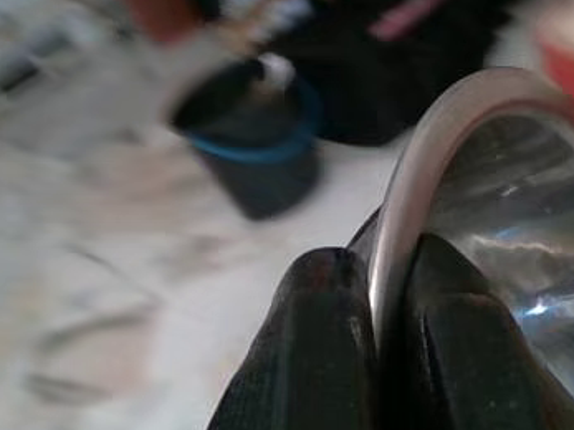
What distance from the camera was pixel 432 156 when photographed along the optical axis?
0.305 feet

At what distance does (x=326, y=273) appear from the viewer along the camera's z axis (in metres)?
0.08

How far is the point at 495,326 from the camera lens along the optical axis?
6.8 centimetres

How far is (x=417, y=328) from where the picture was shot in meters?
0.07

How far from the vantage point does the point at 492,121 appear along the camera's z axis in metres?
0.12

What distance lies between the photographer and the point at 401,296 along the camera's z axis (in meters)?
0.08

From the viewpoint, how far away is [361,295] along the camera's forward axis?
75mm

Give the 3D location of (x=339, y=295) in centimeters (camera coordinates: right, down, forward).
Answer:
(0.6, 0.9, 7.3)

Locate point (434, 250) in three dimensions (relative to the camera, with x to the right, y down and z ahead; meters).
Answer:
(0.019, 0.005, 0.085)

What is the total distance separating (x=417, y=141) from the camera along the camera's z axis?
0.09 meters

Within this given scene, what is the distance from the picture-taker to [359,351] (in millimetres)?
66
